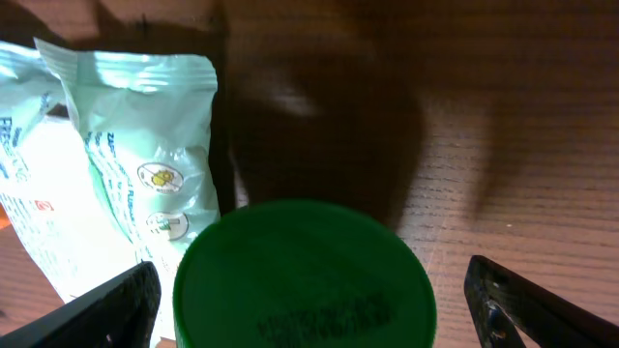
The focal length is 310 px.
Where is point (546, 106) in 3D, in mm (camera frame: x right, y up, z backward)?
(66, 18, -85)

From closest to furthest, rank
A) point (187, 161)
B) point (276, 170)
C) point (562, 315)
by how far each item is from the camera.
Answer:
point (562, 315) → point (187, 161) → point (276, 170)

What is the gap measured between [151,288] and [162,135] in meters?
0.05

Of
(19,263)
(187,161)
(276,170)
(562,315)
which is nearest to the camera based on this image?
(562,315)

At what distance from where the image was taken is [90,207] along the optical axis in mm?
97

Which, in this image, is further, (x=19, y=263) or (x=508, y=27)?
(x=19, y=263)

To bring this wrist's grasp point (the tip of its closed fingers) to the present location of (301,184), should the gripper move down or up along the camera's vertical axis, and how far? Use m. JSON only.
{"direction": "up", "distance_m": 0.031}

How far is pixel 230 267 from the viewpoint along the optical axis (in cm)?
8.0

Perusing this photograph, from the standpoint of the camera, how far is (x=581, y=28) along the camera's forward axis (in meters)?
0.07

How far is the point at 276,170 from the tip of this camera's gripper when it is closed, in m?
0.04

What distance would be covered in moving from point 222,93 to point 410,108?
57mm

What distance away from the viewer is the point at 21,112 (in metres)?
0.09

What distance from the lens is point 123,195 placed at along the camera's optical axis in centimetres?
9.4

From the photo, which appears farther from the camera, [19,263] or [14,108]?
[19,263]

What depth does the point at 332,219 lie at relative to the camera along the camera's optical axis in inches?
3.67

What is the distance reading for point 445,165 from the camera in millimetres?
97

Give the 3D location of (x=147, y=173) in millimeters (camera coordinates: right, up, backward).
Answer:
(-45, 0, -88)

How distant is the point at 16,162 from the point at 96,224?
0.091ft

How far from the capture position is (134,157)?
3.36 inches

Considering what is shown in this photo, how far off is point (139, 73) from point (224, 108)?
0.03 metres

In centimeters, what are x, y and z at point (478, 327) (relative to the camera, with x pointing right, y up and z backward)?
(4.9, -4.4, -8.9)

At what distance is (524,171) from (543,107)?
0.065ft

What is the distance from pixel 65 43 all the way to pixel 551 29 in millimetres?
138

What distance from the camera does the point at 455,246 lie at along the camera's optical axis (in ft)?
0.37

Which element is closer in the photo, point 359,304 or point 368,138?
point 359,304

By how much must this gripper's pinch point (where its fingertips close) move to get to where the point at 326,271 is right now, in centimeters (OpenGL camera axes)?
(0.5, 0.9, 1.4)

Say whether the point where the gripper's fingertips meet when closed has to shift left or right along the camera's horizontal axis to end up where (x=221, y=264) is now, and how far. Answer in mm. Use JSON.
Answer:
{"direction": "left", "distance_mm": 22}
